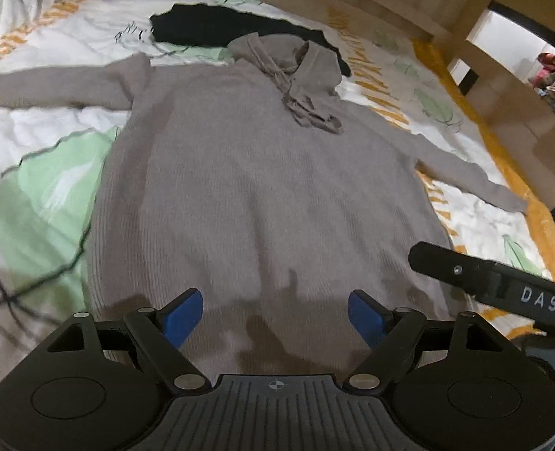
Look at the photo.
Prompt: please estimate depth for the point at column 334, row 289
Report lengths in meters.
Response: 0.249

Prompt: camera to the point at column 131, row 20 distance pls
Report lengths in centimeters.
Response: 49.4

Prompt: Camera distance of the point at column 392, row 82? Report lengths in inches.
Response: 27.1

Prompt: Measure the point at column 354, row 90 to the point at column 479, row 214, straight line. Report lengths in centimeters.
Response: 35.2

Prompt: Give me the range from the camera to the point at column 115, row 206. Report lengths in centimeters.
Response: 21.0

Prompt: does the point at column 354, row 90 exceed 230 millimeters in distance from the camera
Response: yes

